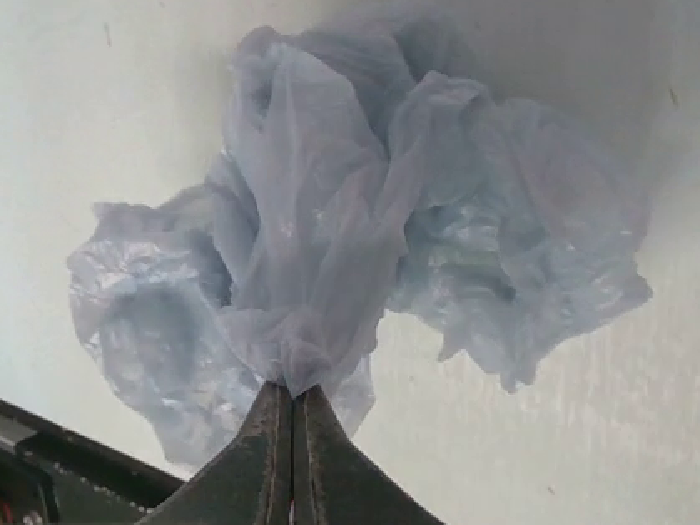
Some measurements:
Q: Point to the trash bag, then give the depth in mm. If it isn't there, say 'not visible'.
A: 371,199, 158 millimetres
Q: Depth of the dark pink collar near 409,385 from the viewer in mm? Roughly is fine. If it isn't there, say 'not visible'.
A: not visible
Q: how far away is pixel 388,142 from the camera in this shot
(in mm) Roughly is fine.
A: 169 millimetres
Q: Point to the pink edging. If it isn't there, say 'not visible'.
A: not visible
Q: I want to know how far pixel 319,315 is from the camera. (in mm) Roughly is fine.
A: 143 millimetres
